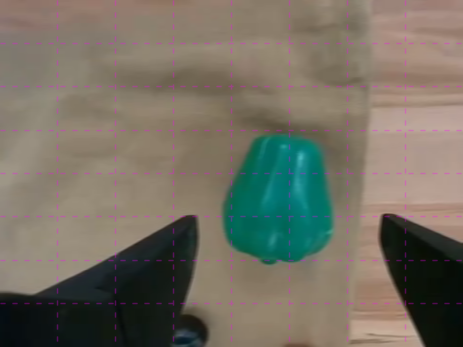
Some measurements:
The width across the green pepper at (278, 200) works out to 4.7 centimetres.
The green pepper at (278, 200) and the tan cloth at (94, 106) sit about 10.2 centimetres from each other.
